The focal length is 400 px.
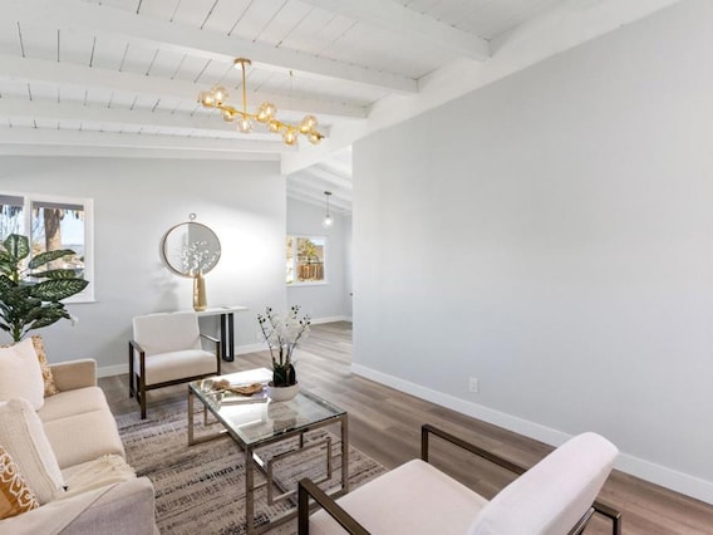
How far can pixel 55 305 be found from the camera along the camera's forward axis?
3191 millimetres

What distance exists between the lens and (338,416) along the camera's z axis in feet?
7.37

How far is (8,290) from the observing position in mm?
2942

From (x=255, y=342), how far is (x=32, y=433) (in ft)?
15.3

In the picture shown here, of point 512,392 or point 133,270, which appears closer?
point 512,392

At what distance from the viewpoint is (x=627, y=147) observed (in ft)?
7.89

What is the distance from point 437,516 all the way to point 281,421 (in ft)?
3.45

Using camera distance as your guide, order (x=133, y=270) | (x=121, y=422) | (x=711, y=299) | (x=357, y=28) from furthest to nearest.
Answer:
(x=133, y=270) → (x=121, y=422) → (x=357, y=28) → (x=711, y=299)

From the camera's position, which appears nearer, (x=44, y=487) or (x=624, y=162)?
(x=44, y=487)

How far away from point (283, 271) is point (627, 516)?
5071mm

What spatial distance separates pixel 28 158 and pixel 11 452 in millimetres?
4303

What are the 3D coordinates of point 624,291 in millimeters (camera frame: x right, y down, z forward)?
(1666, 152, 2442)

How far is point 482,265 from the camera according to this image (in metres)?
3.28

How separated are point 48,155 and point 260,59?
3.20 metres

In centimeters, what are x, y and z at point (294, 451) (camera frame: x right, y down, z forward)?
(-34, 100, 216)

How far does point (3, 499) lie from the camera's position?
117 cm

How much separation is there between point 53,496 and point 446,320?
9.59 ft

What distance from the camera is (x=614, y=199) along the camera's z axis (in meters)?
2.46

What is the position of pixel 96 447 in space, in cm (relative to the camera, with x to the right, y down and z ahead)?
(-131, 90, 201)

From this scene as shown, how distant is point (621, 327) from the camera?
246cm

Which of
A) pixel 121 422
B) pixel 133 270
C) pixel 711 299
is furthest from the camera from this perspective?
pixel 133 270

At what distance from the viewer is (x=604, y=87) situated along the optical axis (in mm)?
2501

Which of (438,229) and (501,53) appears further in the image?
(438,229)
